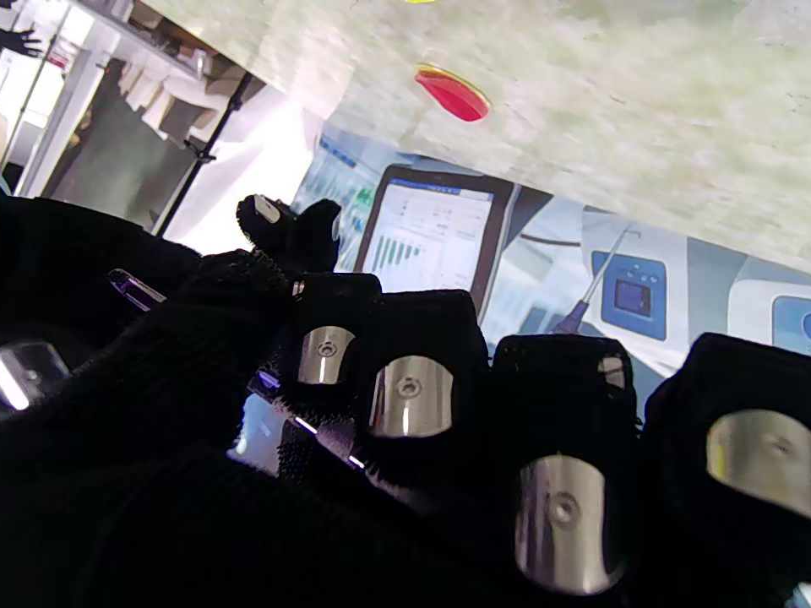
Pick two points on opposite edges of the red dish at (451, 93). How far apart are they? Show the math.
Real span ≈ 8.2 cm
Edges: (417, 68), (486, 116)
Span in the image = √((486 - 417)² + (116 - 68)²) = 84 px
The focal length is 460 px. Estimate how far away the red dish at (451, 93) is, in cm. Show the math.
Depth = focal length · real span / span in the image = 460 · 8.2 / 84 = 44.9 cm
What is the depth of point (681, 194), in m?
0.449
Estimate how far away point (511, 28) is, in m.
0.299
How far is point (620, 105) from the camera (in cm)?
33.1
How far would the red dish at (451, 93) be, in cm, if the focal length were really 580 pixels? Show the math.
Depth = focal length · real span / span in the image = 580 · 8.2 / 84 = 56.6 cm
